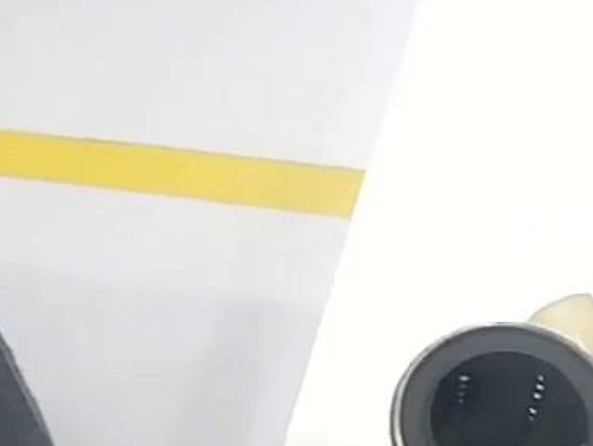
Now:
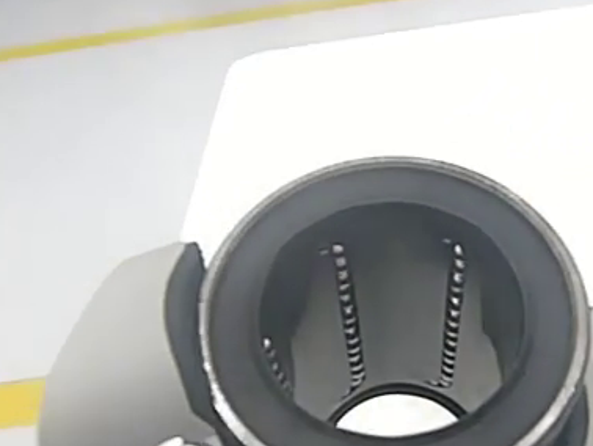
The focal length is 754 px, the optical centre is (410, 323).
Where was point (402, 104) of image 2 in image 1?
out of view
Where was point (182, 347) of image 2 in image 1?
moved
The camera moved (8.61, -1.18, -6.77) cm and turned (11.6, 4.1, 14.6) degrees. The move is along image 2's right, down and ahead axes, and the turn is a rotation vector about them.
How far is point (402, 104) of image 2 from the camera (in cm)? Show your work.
Same point in image 1: out of view, so can't triangulate
Depth ~ 54.3 cm
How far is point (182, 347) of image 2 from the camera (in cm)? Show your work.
Same point in image 1: it moved, so can't triangulate
Depth ~ 10.4 cm
